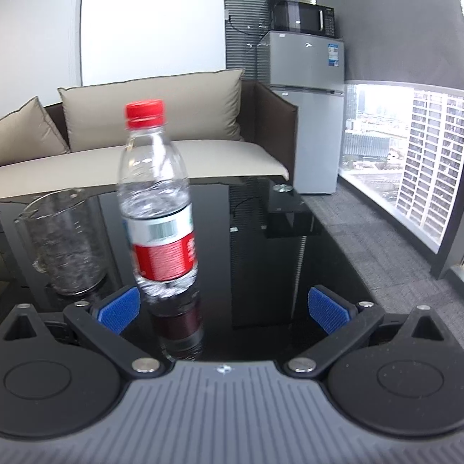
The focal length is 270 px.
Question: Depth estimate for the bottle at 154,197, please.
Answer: approximately 229mm

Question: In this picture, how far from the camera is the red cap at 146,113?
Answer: approximately 212mm

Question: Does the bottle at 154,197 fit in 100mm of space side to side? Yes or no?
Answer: yes

